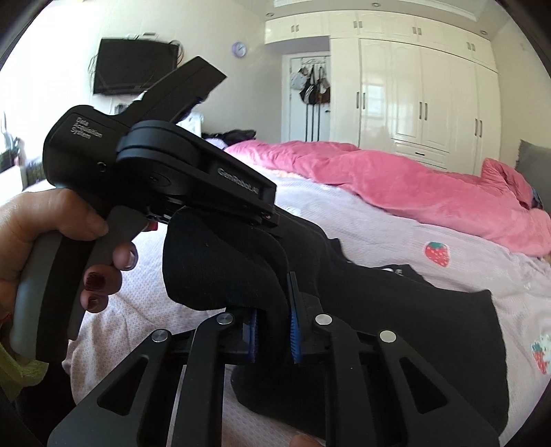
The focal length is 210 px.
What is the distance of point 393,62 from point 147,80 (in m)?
2.65

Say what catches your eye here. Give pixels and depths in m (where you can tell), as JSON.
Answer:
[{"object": "black garment", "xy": [396, 309], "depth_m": 0.181}, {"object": "wall-mounted television", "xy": [134, 65]}]

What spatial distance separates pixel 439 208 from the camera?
1.229 feet

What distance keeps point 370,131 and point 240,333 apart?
9.005 feet

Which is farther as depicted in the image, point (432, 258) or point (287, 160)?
point (287, 160)

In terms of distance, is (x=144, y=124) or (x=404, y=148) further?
(x=404, y=148)

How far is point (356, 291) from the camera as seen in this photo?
196mm

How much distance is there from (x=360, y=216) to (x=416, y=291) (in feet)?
0.86

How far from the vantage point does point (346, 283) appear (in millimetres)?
202

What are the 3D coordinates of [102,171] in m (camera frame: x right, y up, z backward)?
(-0.068, 0.022, -0.061)

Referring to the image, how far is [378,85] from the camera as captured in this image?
1.91 meters

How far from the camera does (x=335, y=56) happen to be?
1973 millimetres

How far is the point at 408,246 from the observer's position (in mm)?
332

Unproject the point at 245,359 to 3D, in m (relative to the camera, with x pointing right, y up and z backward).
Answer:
(-0.010, -0.046, -0.061)

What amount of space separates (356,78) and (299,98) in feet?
3.99

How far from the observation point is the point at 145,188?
80mm

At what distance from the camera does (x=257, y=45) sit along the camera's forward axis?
2179 mm

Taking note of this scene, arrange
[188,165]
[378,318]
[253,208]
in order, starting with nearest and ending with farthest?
[188,165] → [253,208] → [378,318]
